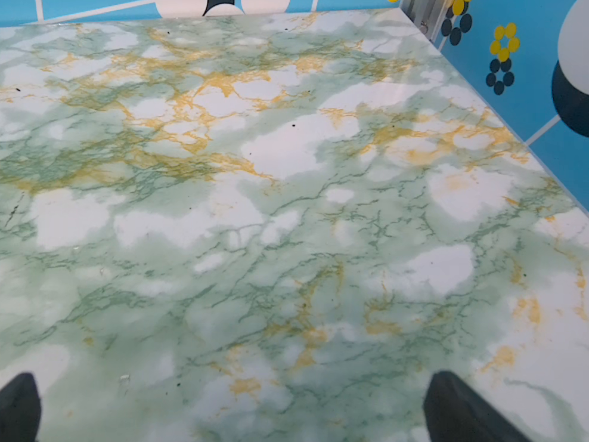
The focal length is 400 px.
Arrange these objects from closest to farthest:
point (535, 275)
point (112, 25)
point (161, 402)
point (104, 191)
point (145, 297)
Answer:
point (161, 402), point (145, 297), point (104, 191), point (535, 275), point (112, 25)

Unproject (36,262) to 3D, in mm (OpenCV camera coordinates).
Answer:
(-134, 21, 192)

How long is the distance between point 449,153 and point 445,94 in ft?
0.242

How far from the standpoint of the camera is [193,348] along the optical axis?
0.186 metres

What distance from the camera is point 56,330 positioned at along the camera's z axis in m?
0.176

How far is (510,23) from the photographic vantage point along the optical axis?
0.367 m

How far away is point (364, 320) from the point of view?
21.3 centimetres

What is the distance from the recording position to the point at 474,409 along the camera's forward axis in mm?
94

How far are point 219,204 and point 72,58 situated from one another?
19.6 centimetres

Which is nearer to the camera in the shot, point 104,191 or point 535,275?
point 104,191

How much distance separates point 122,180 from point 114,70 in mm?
122

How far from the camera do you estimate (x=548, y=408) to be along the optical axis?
0.207 metres

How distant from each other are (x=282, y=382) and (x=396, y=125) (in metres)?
0.201

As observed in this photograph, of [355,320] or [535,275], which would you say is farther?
[535,275]

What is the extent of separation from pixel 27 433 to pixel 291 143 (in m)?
0.226

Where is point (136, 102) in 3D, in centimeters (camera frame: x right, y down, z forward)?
(-11.9, -8.4, 27.9)

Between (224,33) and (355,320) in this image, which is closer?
(355,320)

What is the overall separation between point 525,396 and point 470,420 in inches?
5.41

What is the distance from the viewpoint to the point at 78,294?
18.7cm

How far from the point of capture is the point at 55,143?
24.1 centimetres

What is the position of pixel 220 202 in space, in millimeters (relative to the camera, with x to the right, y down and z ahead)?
(-45, -11, 238)

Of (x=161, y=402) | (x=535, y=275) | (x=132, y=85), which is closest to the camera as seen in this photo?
(x=161, y=402)

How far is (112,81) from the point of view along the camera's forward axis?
0.291m
